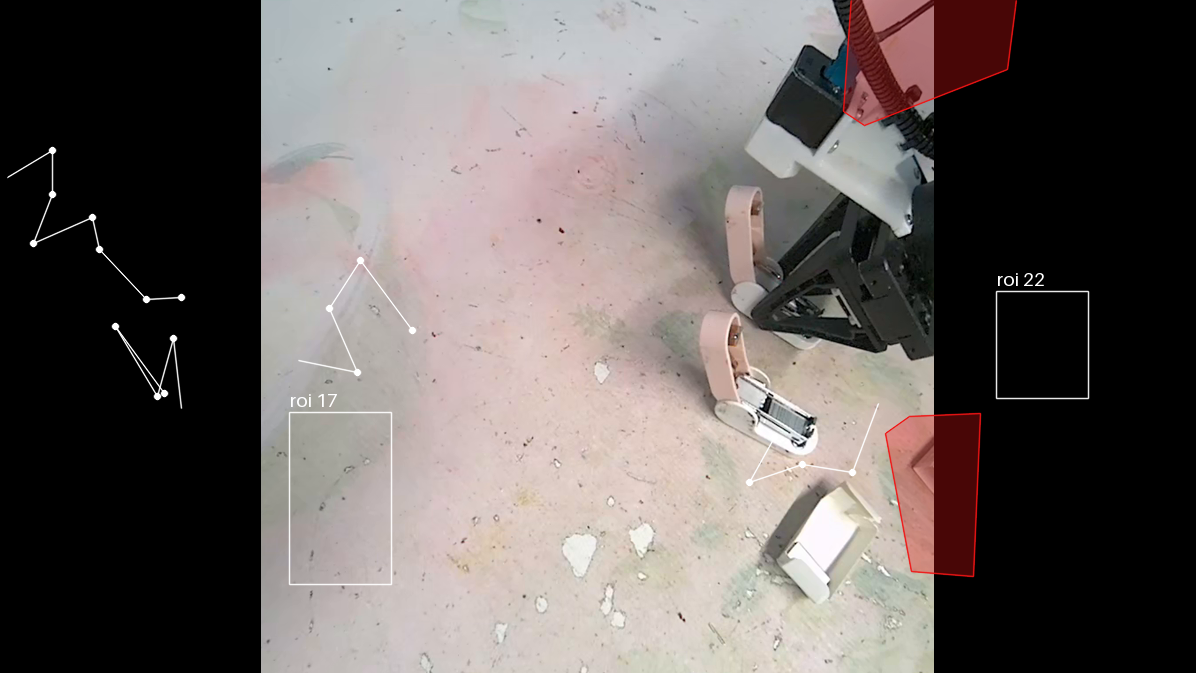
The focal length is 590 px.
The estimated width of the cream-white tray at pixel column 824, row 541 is 4.1 cm.
